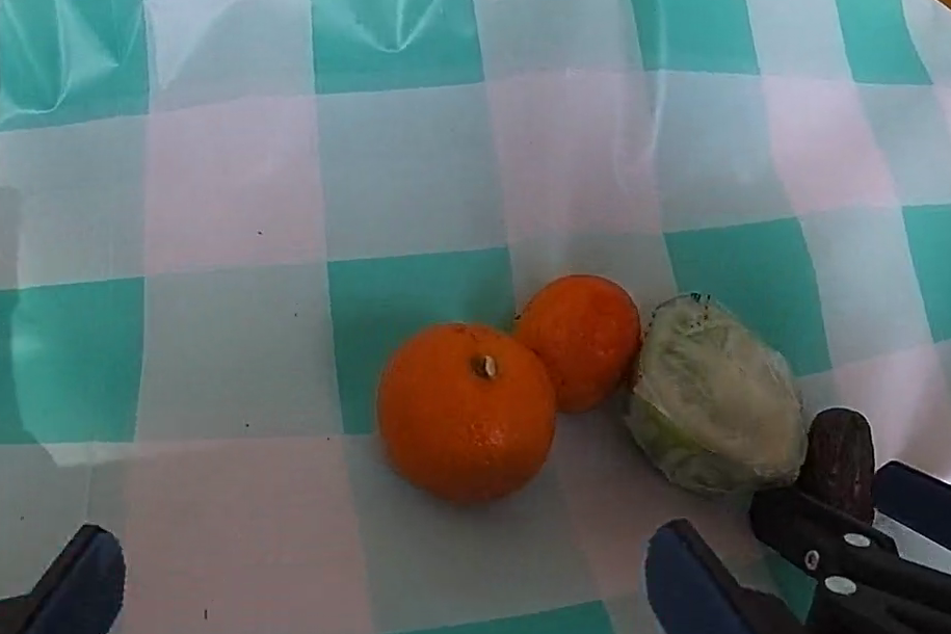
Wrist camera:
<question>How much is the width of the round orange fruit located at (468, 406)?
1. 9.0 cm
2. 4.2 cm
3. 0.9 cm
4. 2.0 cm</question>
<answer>2.</answer>
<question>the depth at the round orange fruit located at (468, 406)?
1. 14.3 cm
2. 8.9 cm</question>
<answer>1.</answer>
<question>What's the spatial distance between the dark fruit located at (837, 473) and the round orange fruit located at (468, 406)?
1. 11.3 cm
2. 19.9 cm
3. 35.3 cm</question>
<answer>1.</answer>
